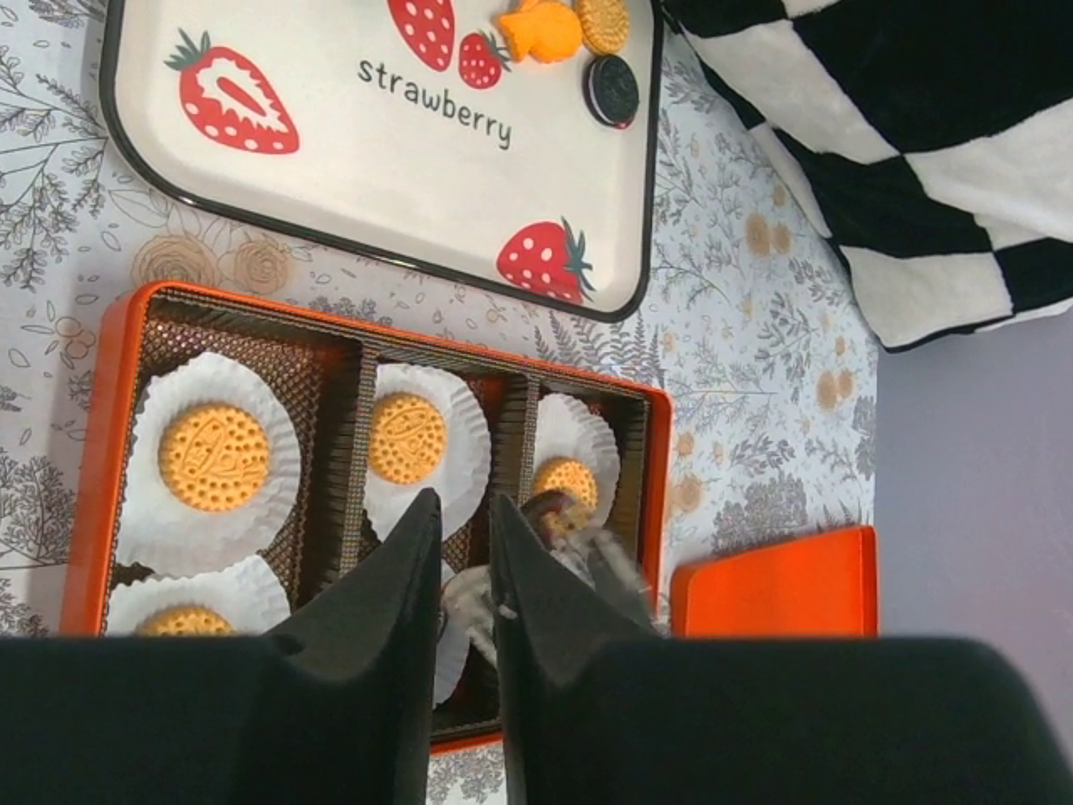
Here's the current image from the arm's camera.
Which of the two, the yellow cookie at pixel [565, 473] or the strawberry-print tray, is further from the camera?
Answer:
The yellow cookie.
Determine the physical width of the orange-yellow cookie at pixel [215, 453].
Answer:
About 1.9 inches.
